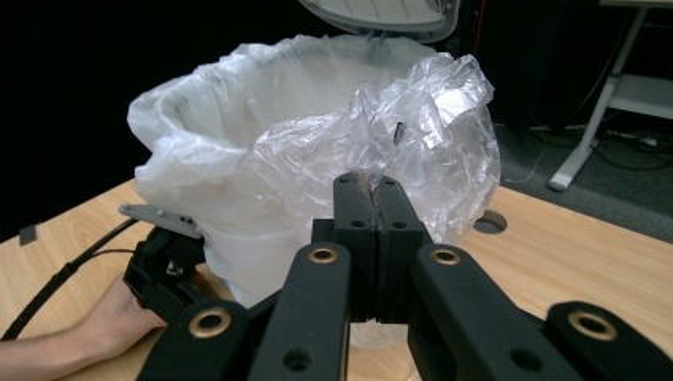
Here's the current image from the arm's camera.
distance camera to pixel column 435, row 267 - 6.9 cm
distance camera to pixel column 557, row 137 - 181.1 cm
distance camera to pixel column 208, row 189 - 21.0 cm
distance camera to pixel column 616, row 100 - 148.4 cm
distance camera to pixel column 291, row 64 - 35.1 cm
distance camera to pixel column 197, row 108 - 28.8 cm
